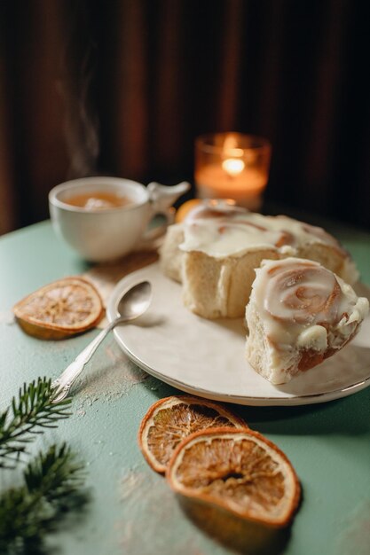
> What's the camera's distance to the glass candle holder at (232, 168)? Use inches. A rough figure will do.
Approx. 30 in.
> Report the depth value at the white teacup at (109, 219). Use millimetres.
Approx. 632 mm.
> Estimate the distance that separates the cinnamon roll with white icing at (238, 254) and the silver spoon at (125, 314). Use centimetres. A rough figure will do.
Approx. 9 cm.
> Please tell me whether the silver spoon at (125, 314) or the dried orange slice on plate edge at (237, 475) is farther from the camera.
The silver spoon.
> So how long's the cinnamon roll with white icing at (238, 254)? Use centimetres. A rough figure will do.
Approx. 13 cm.
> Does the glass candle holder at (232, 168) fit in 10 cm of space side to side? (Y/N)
Y.
